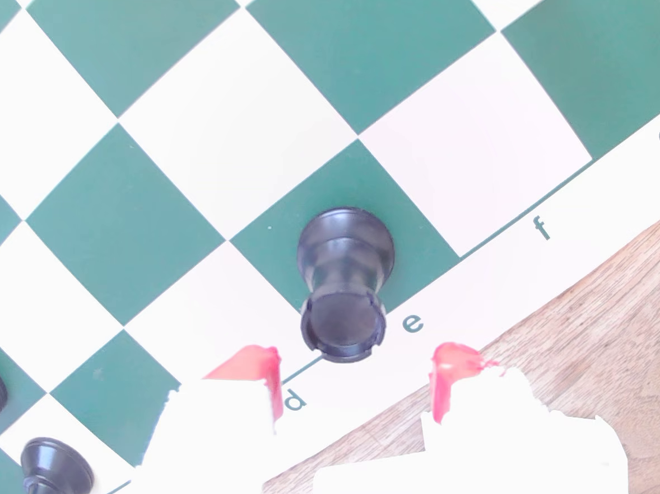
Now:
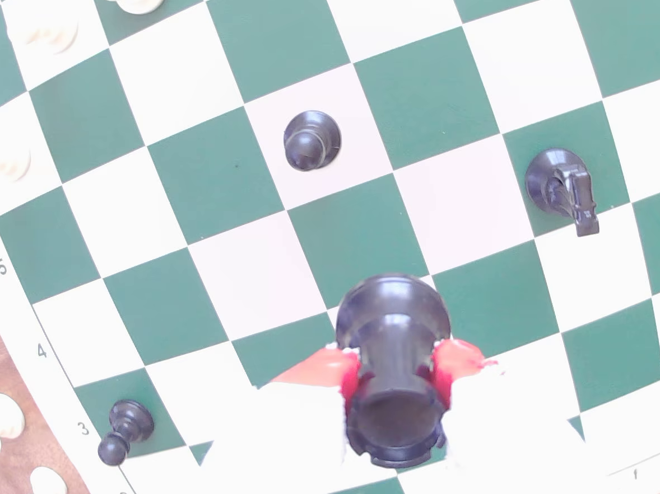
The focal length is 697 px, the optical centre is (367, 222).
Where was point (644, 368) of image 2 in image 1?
[445, 18]
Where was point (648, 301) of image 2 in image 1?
out of view
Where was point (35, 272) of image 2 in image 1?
out of view
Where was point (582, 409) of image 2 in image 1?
[364, 122]
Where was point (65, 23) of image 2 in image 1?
out of view
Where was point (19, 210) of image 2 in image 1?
out of view
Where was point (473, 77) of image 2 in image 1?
out of view
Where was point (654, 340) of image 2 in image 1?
out of view
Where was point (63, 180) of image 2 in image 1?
out of view
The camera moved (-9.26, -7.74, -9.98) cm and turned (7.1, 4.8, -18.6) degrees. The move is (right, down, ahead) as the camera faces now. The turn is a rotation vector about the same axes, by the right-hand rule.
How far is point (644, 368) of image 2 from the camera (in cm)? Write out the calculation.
Same point in image 1: (445, 18)
Lens distortion: too large to triangulate
Depth by eye ≈ 24.5 cm
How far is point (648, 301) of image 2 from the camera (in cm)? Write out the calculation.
Same point in image 1: out of view, so can't triangulate
Depth by eye ≈ 23.7 cm
